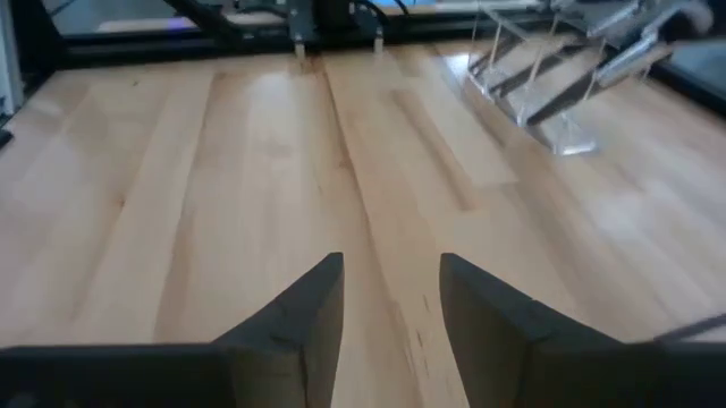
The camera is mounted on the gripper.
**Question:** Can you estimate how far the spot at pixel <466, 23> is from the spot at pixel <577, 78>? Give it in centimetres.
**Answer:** roughly 26.0 centimetres

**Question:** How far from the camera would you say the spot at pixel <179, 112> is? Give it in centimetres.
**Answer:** roughly 38.5 centimetres

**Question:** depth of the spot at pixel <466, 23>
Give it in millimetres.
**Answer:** roughly 539 millimetres

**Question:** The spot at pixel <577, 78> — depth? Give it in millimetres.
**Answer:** roughly 333 millimetres

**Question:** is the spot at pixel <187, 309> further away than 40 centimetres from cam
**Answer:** no

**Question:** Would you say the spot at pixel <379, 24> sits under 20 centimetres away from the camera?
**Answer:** no

